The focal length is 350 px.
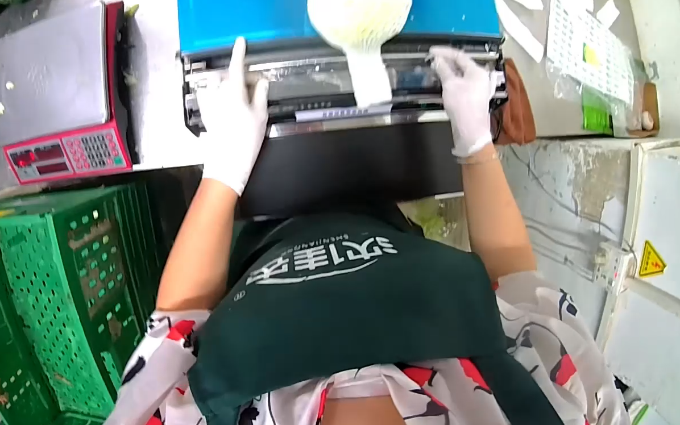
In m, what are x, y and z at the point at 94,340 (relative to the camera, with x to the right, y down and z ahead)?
(-0.345, 0.197, 0.393)

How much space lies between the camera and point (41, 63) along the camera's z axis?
1.289 feet

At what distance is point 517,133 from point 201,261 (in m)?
0.63

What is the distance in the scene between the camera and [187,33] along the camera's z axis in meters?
0.39

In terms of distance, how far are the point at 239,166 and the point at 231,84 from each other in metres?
0.10

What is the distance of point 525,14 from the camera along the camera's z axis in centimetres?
60.6

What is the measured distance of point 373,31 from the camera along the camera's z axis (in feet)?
1.17

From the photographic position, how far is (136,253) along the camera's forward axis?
562mm

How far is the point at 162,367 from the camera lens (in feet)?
0.80

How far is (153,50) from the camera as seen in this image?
1.726 ft

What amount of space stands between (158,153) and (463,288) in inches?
22.33

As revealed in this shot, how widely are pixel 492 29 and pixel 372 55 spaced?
0.23 m

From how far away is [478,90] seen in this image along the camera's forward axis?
0.39m

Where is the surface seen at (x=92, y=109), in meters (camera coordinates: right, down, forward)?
(-0.387, -0.160, 0.436)

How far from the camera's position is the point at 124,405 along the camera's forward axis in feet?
0.64

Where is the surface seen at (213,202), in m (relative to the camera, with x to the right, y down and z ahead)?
(-0.143, -0.011, 0.379)
